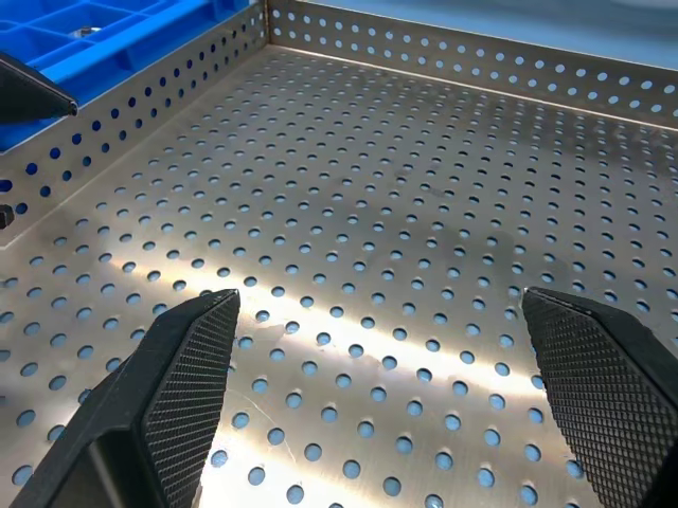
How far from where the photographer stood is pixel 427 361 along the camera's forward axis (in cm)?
19.2

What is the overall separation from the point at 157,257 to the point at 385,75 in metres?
0.267

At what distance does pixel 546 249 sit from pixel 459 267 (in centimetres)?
5.7

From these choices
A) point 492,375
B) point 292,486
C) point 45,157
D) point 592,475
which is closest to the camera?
point 592,475

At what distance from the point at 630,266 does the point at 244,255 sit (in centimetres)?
22.0

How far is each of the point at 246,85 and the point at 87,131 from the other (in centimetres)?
14.9

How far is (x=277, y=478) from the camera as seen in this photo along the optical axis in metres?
0.156

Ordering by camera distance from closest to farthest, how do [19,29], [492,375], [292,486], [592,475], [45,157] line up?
[592,475] → [292,486] → [492,375] → [45,157] → [19,29]

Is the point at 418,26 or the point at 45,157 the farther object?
the point at 418,26

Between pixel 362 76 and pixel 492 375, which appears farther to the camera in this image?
pixel 362 76

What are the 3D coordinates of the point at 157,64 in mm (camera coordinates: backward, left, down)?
(-292, 123, -134)

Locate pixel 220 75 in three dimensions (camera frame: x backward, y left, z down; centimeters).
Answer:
(-36.3, 9.7, -15.5)

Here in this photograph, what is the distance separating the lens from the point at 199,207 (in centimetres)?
25.4

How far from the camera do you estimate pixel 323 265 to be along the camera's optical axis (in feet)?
0.745

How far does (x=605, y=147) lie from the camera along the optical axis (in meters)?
0.317

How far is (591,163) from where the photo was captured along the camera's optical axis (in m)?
0.302

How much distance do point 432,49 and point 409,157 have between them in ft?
0.440

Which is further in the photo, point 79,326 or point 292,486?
point 79,326

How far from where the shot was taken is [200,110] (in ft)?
1.085

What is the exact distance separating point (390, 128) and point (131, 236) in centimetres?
19.9

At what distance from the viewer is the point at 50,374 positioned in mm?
179

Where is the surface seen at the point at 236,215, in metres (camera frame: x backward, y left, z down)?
(-0.251, 0.057, -0.023)

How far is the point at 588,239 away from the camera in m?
0.250
